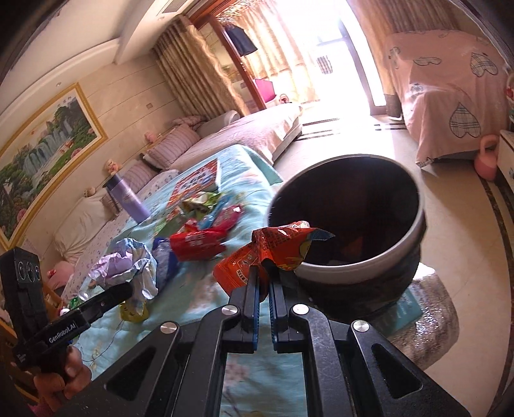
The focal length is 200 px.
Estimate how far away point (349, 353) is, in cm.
5.9
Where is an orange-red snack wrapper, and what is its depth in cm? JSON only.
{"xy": [276, 250], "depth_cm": 10.5}
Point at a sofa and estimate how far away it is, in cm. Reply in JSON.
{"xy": [244, 131], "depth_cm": 142.4}
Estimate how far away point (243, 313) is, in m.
0.077
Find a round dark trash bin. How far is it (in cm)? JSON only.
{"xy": [360, 266], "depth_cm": 14.7}
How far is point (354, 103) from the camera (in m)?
2.213
